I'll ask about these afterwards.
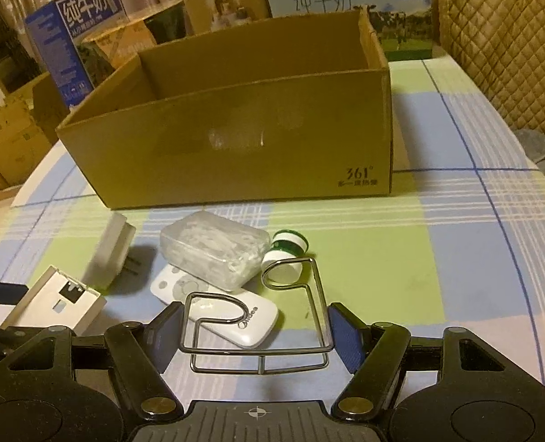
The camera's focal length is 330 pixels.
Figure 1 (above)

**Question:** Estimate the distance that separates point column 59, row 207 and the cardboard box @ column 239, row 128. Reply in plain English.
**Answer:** About 33.2 centimetres, straight-line.

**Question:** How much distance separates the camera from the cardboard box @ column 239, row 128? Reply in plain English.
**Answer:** The cardboard box @ column 239, row 128 sits about 27.5 centimetres away.

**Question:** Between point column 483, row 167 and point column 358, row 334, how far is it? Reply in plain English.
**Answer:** The distance is about 30.9 centimetres.

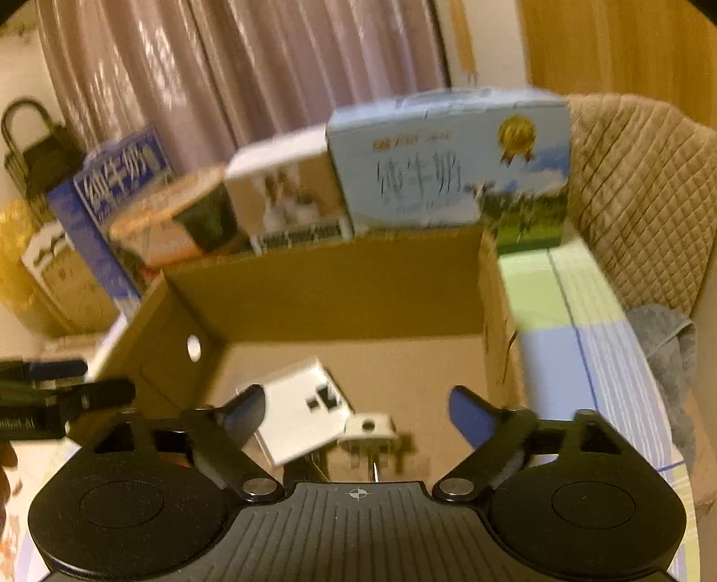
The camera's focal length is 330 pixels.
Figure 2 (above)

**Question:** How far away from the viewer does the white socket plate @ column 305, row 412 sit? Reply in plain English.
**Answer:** Roughly 29.9 centimetres from the viewpoint.

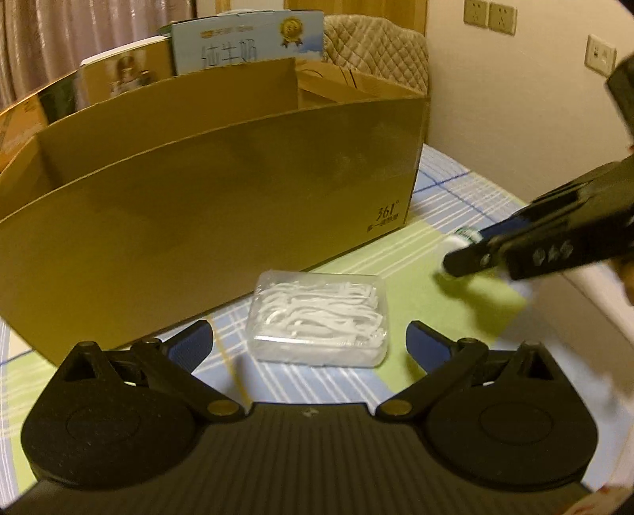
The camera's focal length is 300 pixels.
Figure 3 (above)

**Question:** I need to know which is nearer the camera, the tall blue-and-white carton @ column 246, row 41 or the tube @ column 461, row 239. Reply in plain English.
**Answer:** The tube, it seems.

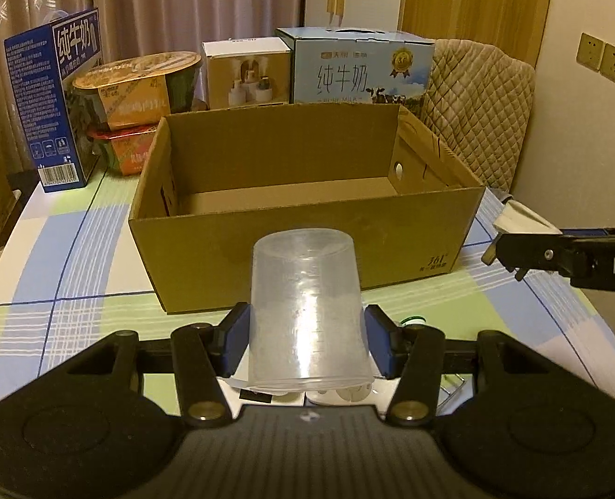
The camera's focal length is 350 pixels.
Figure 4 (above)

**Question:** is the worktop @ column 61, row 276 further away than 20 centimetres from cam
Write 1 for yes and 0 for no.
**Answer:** 1

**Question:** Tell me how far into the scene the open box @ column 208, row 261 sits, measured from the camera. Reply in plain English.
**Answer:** Estimated at 29.9 centimetres.

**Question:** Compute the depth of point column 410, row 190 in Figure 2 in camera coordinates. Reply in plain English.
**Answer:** Around 35.0 centimetres.

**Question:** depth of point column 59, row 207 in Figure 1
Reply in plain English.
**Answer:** Looks like 43.0 centimetres.

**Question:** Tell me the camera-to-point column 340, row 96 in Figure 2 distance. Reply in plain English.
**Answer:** 109.1 centimetres, roughly.

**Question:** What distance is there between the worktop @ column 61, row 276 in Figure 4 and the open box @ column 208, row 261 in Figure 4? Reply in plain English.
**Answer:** 23.4 centimetres

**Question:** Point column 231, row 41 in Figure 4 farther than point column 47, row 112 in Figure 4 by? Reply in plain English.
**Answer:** 10.9 centimetres more distance.

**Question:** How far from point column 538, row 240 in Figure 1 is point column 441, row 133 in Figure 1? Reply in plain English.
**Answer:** That's roughly 18.1 centimetres.

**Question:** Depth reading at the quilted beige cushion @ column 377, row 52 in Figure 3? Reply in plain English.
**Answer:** The camera is 61.1 centimetres from the quilted beige cushion @ column 377, row 52 in Figure 3.

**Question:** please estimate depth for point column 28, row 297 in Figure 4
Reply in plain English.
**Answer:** It's roughly 33.0 centimetres from the lens.

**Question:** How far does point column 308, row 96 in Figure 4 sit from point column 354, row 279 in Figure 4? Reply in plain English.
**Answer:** Estimated: 46.6 centimetres.

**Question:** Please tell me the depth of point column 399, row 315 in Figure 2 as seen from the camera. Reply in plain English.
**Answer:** 32.2 centimetres or so.

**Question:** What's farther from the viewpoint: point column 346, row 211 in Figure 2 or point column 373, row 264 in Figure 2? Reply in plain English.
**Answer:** Point column 346, row 211 in Figure 2, it's more distant.

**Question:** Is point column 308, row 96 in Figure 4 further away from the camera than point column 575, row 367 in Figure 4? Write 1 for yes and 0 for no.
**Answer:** 1

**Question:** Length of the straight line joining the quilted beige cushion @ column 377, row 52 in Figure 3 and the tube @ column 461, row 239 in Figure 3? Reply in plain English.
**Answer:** Roughly 65.3 centimetres.

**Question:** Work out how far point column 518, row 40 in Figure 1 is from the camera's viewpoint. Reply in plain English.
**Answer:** Roughly 49.3 centimetres.

